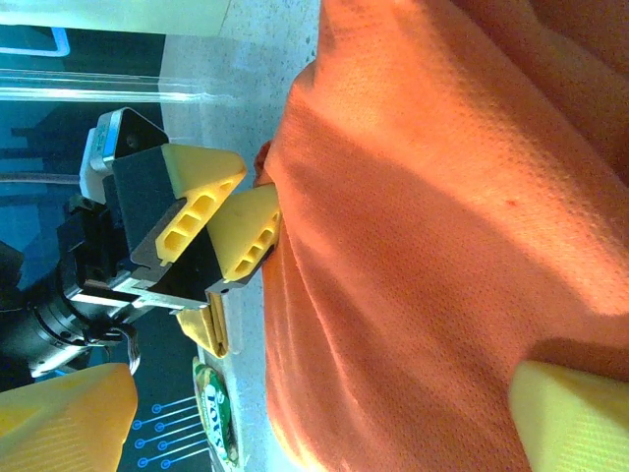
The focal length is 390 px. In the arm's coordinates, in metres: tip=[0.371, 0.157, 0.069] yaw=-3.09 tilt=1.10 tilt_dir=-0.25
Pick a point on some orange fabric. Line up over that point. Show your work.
Orange fabric: at (446, 161)
Going straight down, the gripper lands at: (456, 341)
Gap right in the picture ≈ -0.003 m
Gap up in the picture ≈ 0.052 m
Picture right, in the arm's axes = (cos(yaw), sin(yaw)) = (cos(-3.09), sin(-3.09)) = (-0.999, -0.052)
Picture up, in the arm's axes = (-sin(yaw), cos(yaw)) = (0.052, -0.999)
Move = gap right × picture right + gap up × picture up = -0.003 × (-0.999, -0.052) + 0.052 × (0.052, -0.999) = (0.006, -0.052) m
Target = tip + move = (0.371, 0.157) + (0.006, -0.052) = (0.377, 0.105) m
Distance to move = √(0.006² + (-0.052)²) = 0.052 m
Lined up already (within 0.02 m)? 0.052 ≥ 0.02, so no
